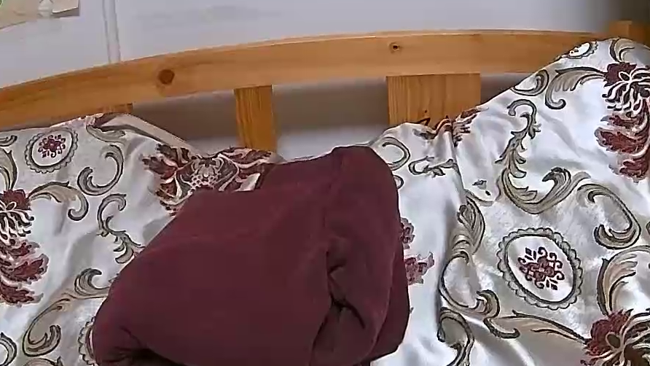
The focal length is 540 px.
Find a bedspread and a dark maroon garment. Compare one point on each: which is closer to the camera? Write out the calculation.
Bedspread: pixel (607, 233), depth: about 38.2 cm
Dark maroon garment: pixel (267, 300), depth: about 33.8 cm
Comparison: 33.8 < 38.2
Closer to the camera: dark maroon garment
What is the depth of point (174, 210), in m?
0.596
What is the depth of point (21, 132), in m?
0.586
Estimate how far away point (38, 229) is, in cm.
50.3
